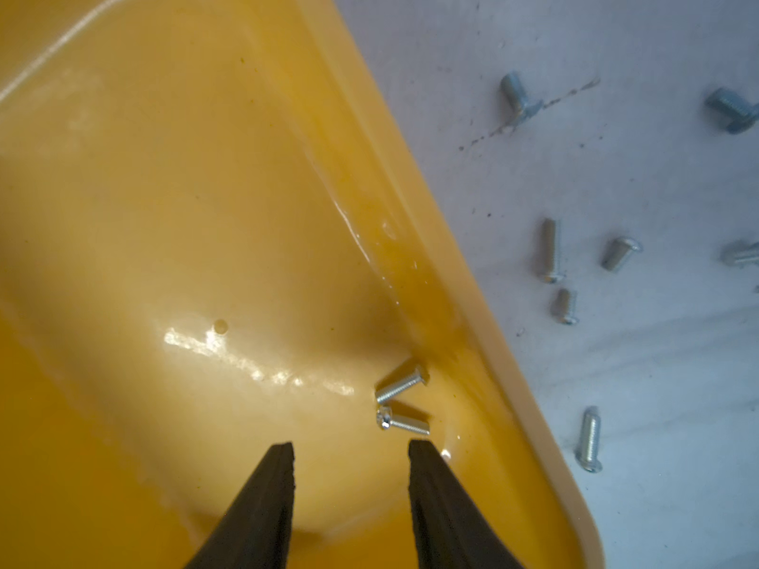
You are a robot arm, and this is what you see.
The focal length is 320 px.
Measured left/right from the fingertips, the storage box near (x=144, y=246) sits 0.080 m left.
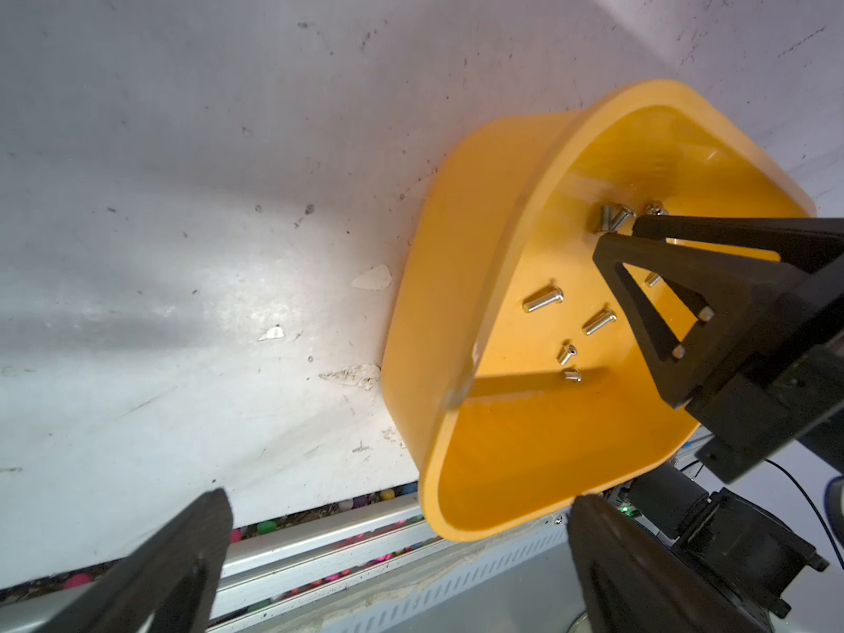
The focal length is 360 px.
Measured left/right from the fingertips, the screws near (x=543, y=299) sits 0.080 m right.
